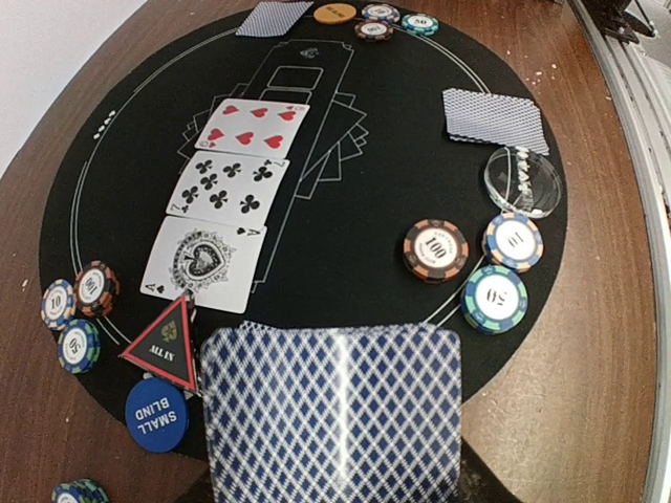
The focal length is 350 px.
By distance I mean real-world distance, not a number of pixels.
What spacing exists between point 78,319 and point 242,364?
24.1 centimetres

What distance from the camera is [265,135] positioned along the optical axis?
266 mm

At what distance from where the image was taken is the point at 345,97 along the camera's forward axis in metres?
0.278

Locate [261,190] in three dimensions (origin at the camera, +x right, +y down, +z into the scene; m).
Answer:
(-0.059, -0.051, 0.244)

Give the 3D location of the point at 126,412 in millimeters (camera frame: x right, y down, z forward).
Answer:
(-142, 98, 185)

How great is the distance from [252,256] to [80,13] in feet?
1.699

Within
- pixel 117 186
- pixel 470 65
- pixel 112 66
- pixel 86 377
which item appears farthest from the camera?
pixel 112 66

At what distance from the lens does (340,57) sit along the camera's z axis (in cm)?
30.3

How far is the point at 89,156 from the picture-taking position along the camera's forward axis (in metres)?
0.283

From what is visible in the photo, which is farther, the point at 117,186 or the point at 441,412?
the point at 117,186

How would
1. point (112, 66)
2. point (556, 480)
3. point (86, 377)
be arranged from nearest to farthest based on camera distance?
1. point (556, 480)
2. point (86, 377)
3. point (112, 66)

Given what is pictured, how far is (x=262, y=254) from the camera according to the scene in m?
0.225

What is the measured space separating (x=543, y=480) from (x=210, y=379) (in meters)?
0.205

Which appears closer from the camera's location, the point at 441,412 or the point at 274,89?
the point at 441,412

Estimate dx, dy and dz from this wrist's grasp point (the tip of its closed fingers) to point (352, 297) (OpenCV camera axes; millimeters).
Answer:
(4, -32, 117)

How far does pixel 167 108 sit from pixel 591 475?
459 millimetres

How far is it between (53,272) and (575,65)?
56.5cm

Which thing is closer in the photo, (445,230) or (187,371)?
(187,371)

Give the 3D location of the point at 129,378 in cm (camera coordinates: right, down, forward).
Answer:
(-14.4, 7.8, 19.7)

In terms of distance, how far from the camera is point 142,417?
18.4cm

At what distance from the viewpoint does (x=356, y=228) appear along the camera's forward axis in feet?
0.748

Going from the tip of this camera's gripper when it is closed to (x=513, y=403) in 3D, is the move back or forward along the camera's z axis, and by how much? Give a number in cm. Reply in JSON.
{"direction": "forward", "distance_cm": 8.8}

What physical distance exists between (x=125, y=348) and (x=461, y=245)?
0.765ft

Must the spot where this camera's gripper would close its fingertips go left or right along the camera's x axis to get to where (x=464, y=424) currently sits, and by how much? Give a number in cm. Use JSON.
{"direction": "right", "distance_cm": 6.7}

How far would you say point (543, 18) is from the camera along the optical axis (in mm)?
339

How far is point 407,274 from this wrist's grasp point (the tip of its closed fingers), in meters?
0.134

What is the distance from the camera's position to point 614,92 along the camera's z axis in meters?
0.279
